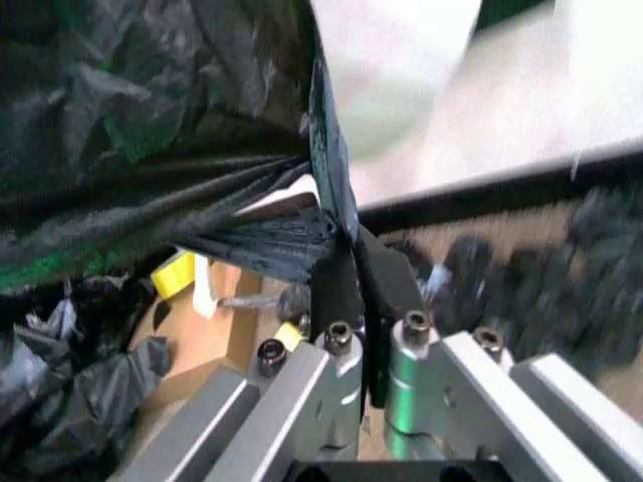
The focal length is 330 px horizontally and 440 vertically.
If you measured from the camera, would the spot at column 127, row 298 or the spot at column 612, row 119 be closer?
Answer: the spot at column 612, row 119
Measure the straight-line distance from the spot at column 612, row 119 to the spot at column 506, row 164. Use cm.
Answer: approx. 9.7cm
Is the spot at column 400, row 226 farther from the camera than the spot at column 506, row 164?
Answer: yep
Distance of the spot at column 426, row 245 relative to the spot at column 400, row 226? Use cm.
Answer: approx. 5.2cm
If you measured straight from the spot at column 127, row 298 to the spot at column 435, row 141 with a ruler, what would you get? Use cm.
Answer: approx. 62.8cm
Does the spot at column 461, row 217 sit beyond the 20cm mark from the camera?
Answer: yep
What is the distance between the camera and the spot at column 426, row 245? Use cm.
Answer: approx. 46.3cm
